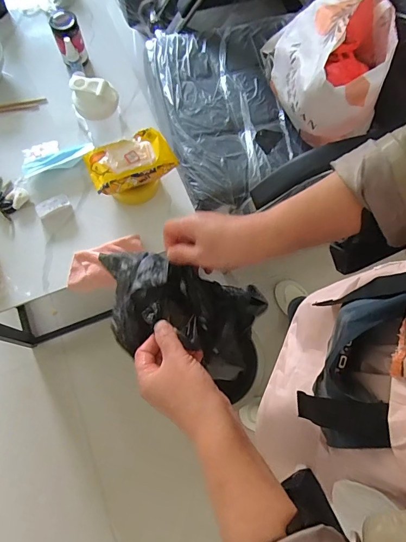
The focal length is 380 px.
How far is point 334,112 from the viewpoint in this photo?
786 mm

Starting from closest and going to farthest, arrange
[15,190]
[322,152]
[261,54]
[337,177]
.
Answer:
[337,177] < [322,152] < [15,190] < [261,54]

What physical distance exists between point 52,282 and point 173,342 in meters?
0.58

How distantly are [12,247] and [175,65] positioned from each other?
2.113 ft

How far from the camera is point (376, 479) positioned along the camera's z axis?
342mm

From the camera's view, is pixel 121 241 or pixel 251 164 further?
pixel 251 164

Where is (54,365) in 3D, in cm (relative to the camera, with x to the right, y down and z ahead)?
(-49.1, 31.3, 124.4)

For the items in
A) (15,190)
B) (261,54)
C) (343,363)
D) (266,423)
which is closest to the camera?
(343,363)

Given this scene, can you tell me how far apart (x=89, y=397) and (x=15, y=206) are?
2.387ft

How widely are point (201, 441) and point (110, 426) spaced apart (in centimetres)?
113.5

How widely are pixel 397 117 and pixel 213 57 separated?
513mm

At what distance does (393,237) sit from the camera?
1.068ft

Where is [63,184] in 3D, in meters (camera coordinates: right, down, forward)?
(-0.340, -0.211, 0.916)

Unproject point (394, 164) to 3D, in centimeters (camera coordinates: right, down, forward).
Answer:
(15.0, -8.3, 29.5)

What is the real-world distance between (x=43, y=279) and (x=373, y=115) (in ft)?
2.82

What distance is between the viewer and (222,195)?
91.8 cm

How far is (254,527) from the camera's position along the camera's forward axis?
261 mm

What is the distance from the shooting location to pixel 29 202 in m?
0.88

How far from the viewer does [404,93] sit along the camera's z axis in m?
0.89

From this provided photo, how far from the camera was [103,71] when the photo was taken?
1.02m

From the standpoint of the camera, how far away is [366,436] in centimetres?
35.4

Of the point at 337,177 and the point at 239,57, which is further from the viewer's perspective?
the point at 239,57

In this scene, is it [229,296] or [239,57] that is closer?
[229,296]
